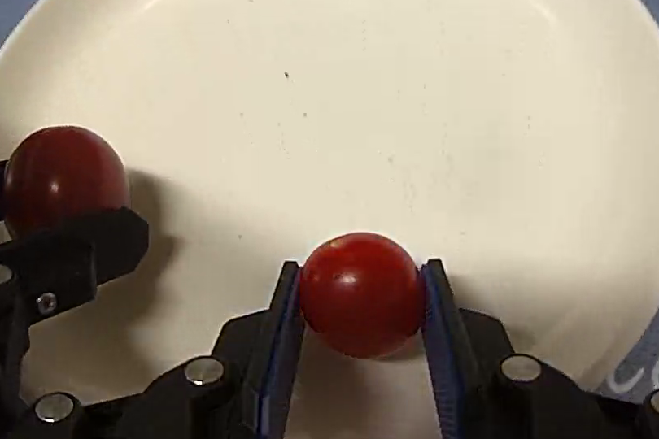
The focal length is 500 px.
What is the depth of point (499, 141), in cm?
15.8
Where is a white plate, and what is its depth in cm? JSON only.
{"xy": [303, 60], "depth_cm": 18.7}
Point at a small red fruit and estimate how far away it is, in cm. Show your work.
Position in the image: (361, 288)
Endpoints: (298, 295), (423, 295)
Apparent size = 423 - 298 = 125 px
Physical size ≈ 2.8 cm
Distance from the camera = focal length · physical size / apparent size = 500 · 2.8 / 125 = 11.2 cm
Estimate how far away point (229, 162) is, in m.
0.16
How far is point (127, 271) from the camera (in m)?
0.12
